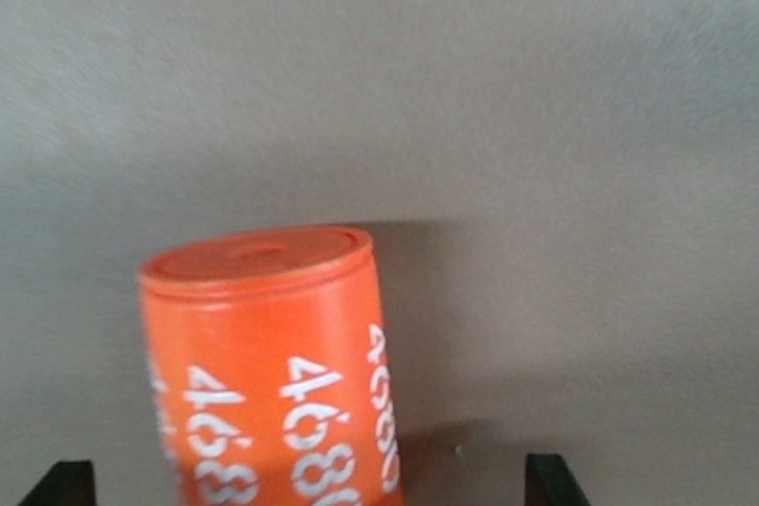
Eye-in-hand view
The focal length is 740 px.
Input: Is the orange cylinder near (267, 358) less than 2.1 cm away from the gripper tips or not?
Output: No
